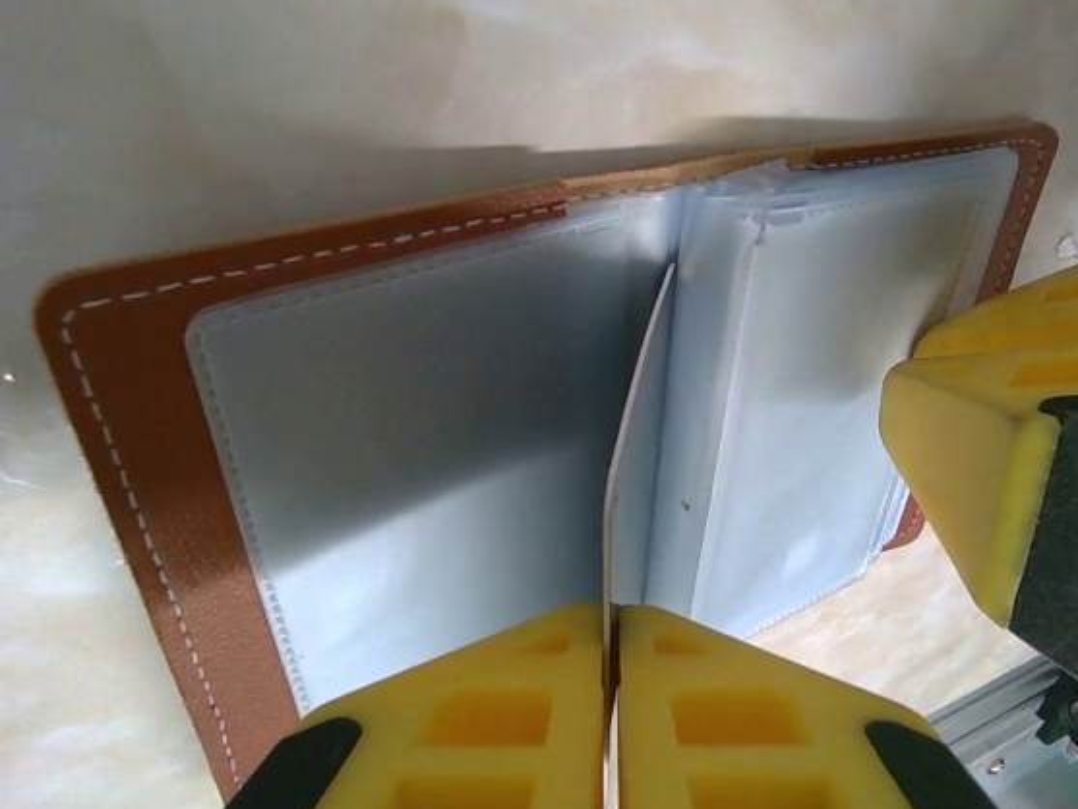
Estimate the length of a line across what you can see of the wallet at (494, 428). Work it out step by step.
True span ≈ 15.9 cm
Endpoints: (120, 542), (1011, 273)
Span in the image = √((1011 − 120)² + (542 − 273)²) = 931 px
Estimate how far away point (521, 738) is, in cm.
7.1
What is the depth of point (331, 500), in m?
0.107
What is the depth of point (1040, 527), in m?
0.100
